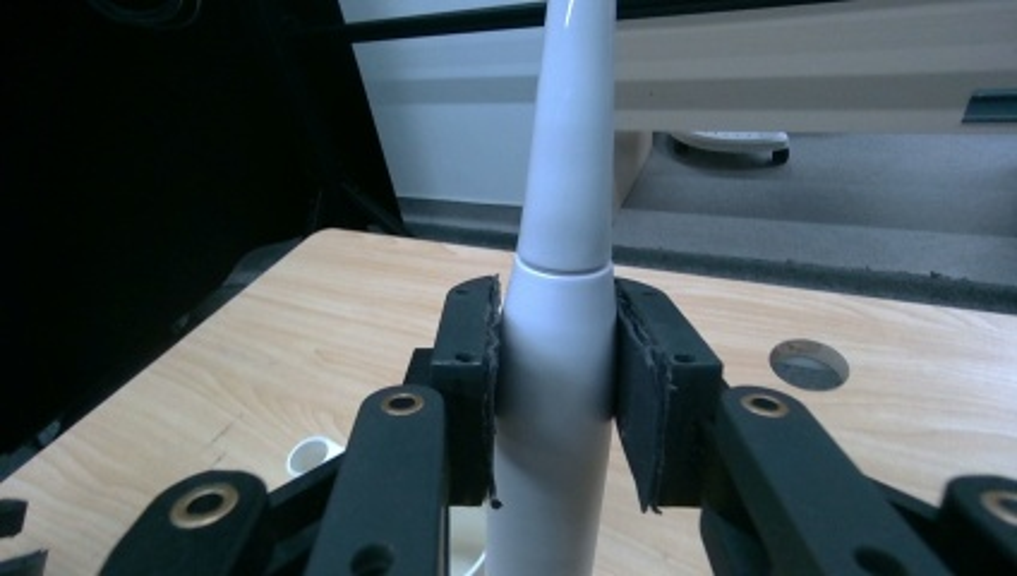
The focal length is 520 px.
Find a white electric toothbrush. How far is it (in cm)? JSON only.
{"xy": [552, 402], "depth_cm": 9.0}
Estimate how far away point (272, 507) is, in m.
0.061
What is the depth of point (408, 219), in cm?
178.7
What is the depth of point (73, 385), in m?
1.197
